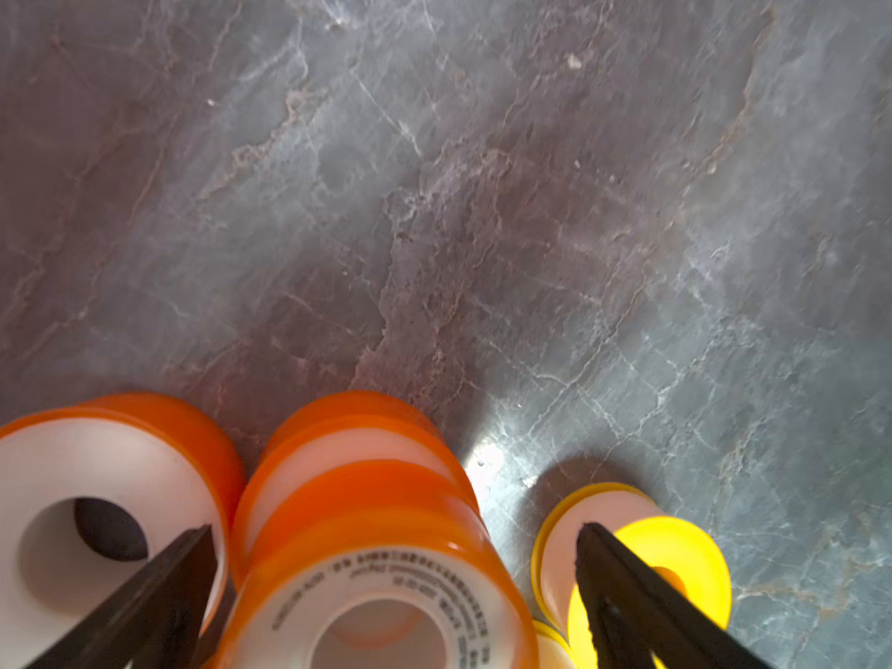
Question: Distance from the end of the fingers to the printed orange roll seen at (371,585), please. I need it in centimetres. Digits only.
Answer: 2.2

